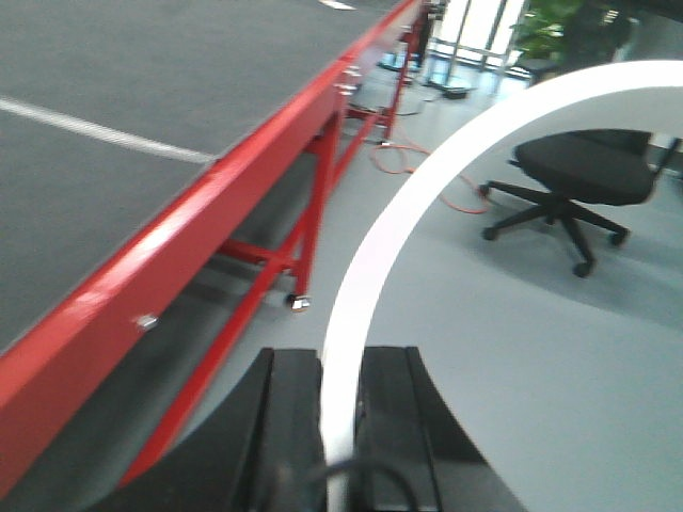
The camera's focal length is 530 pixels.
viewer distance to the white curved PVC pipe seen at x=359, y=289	0.109 metres
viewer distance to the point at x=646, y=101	0.123 metres
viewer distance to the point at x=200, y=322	1.658 metres
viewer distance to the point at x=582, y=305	1.963 metres
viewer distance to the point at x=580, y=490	1.344 metres
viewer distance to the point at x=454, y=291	1.924 metres
